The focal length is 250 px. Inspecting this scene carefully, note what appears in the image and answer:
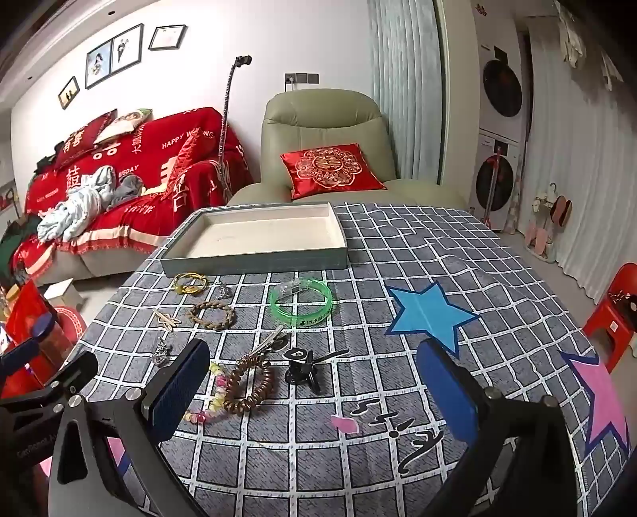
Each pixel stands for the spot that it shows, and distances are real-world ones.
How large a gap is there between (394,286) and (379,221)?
0.229 m

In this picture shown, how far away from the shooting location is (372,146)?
4.190ft

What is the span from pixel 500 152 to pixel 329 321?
6.374ft

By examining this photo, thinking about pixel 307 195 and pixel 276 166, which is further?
pixel 276 166

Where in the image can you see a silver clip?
(265,344)

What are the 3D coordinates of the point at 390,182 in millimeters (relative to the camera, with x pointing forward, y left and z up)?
(1150, -401, 457)

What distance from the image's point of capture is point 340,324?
10.66 inches

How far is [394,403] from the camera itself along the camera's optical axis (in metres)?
0.185

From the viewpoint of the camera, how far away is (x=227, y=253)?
40.6 cm

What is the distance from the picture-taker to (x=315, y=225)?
49.5 centimetres

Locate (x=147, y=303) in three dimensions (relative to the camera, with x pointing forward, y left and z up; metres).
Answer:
(0.306, 0.245, -0.047)

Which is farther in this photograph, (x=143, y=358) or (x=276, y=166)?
(x=276, y=166)

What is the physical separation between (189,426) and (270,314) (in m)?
0.161

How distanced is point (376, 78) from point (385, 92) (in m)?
0.203

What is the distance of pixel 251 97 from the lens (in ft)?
4.794

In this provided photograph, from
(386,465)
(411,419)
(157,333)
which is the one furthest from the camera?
(157,333)

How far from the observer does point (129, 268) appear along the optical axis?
1.106m

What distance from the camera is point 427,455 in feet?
0.450
